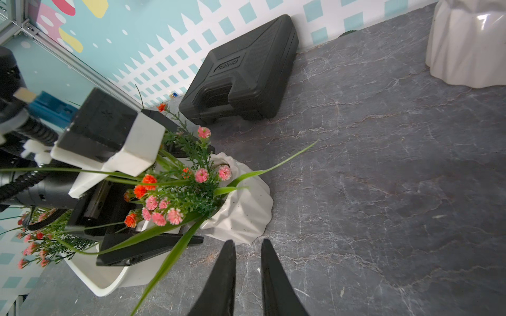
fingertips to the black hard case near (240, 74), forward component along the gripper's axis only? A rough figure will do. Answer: approx. 11 inches
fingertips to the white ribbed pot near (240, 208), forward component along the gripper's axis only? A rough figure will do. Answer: approx. 3 inches
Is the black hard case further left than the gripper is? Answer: yes
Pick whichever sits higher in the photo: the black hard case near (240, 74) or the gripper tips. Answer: the black hard case near (240, 74)
